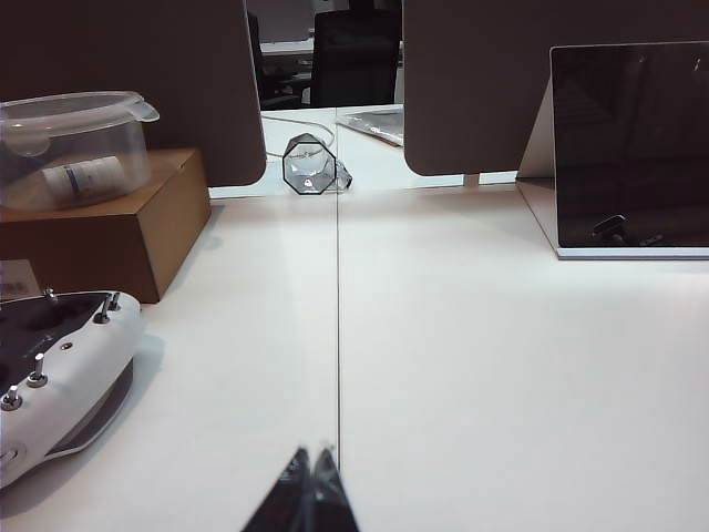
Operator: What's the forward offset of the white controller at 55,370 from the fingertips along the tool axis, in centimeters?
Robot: I'd say 16.8 cm.
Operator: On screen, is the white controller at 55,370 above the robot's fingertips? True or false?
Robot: True.
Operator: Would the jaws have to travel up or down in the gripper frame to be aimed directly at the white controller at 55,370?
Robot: It's down in the gripper's frame.
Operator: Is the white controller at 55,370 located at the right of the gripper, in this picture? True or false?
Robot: false
